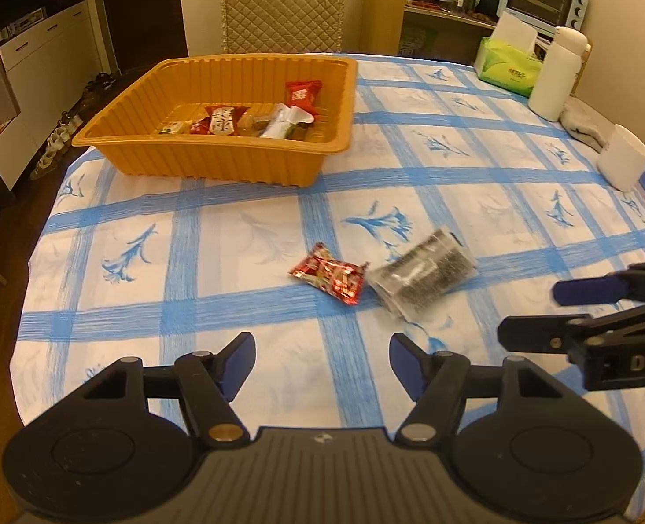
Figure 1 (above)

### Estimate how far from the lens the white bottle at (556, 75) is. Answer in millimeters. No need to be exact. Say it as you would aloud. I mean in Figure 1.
Three hundred eighty-six millimetres.

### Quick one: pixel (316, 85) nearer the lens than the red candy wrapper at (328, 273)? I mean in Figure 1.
Nope.

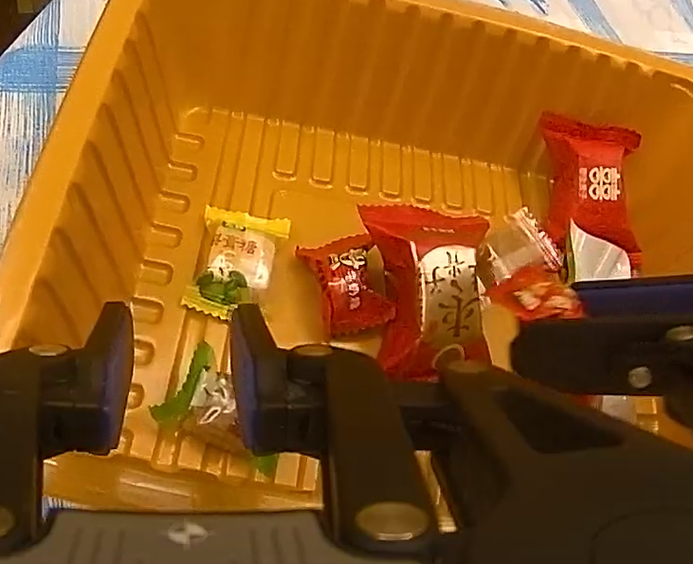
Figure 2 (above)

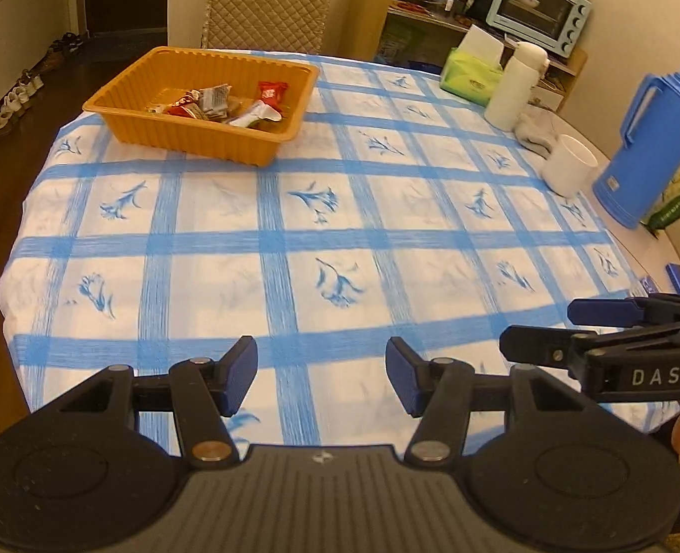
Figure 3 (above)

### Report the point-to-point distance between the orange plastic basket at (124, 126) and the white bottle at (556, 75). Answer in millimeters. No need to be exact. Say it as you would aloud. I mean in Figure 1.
Six hundred fifty-four millimetres.

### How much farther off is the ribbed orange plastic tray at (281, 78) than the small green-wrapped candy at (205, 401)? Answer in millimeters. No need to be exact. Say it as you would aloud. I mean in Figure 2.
Seventy-three millimetres.

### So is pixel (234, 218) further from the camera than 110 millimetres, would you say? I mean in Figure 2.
Yep.

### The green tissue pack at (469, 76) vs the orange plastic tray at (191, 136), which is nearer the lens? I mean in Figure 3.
The orange plastic tray.

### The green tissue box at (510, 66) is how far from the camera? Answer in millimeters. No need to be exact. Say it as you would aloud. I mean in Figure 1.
Four hundred sixty-seven millimetres.

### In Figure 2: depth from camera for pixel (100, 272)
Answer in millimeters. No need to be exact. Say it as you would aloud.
Two hundred twelve millimetres.

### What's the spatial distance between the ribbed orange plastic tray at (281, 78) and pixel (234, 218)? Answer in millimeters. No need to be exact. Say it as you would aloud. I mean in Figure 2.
Sixty-eight millimetres.

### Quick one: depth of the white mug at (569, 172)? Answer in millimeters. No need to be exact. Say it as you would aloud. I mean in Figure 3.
Five hundred sixteen millimetres.

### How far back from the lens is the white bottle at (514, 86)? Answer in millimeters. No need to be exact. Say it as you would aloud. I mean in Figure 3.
Five hundred seventy-five millimetres.

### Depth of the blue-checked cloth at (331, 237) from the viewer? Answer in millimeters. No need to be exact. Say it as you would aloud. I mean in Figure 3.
Three hundred eighty-seven millimetres.

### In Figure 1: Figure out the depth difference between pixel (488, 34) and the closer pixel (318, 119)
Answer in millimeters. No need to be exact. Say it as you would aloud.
Seven hundred twenty-one millimetres.

